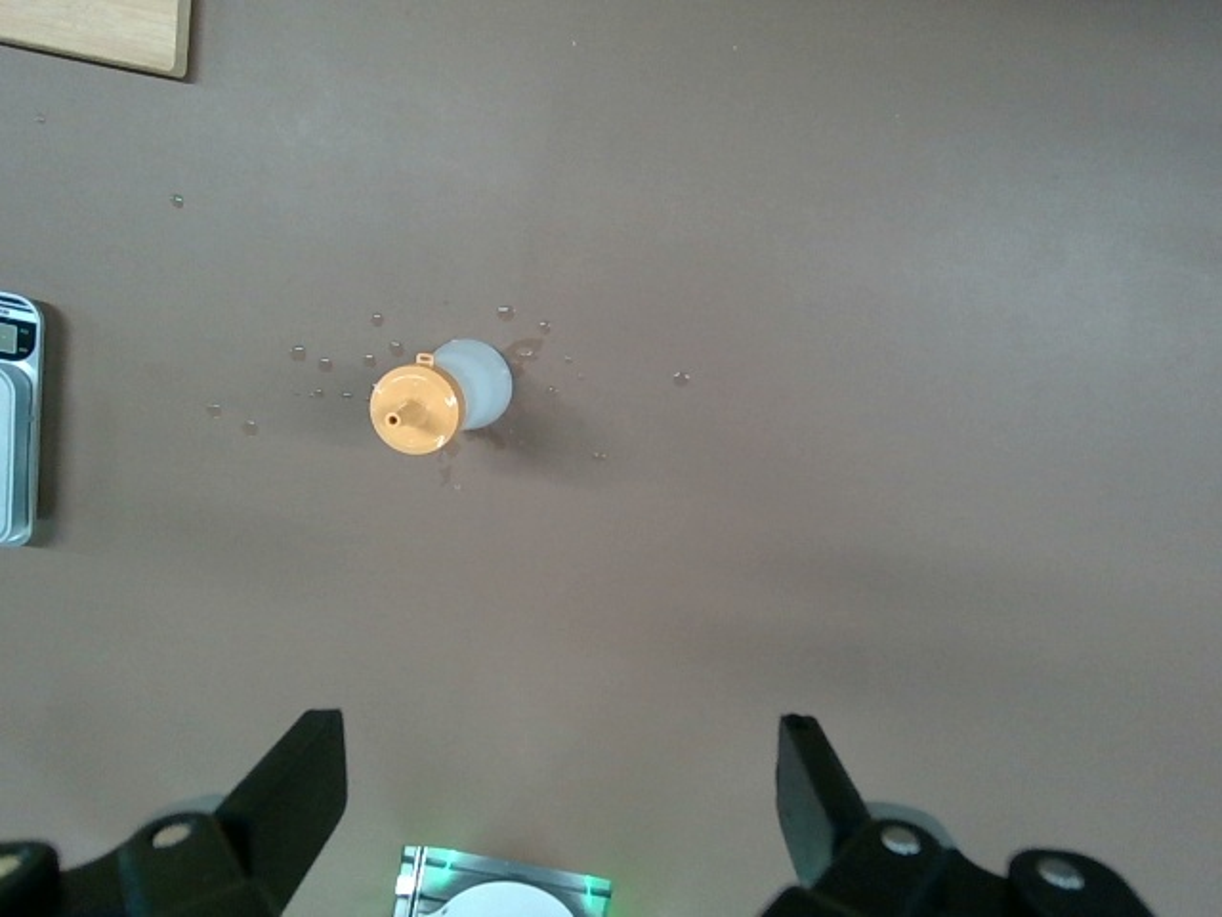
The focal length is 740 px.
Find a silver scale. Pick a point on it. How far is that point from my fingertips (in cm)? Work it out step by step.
Where the fingertips would meet: pixel (566, 730), depth ≈ 16.4 cm
Silver scale: pixel (23, 325), depth ≈ 56.1 cm
Forward = object depth - fingertip depth = 56.1 - 16.4 = 39.7 cm
Right of the fingertips ≈ -44.3 cm
Down from the fingertips ≈ -16.4 cm
Total distance = √(forward² + right² + down²) = √(39.7² + (-44.3)² + (-16.4)²) = 61.7 cm
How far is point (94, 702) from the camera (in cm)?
64.7
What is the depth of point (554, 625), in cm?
63.0
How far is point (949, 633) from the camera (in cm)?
62.9
